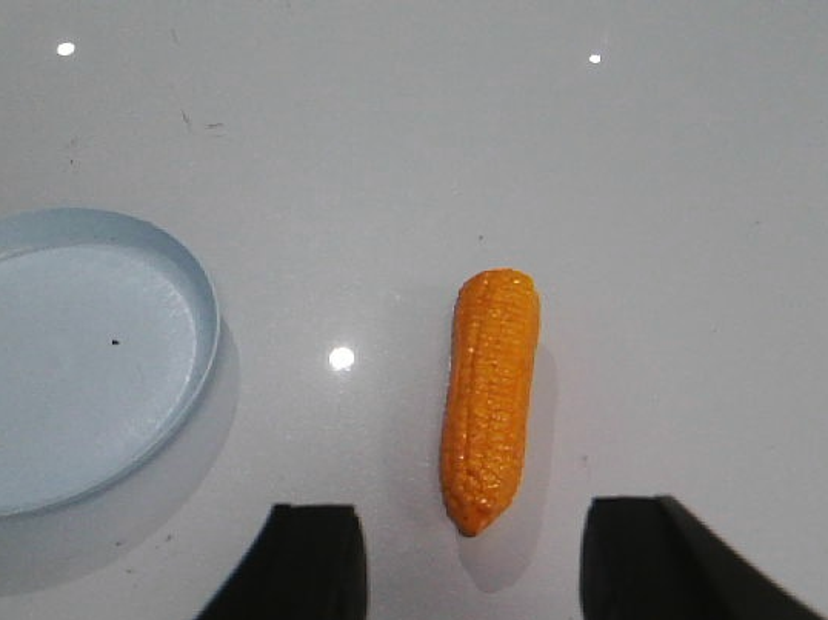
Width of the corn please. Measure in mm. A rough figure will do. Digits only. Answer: 37
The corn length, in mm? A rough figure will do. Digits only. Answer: 131
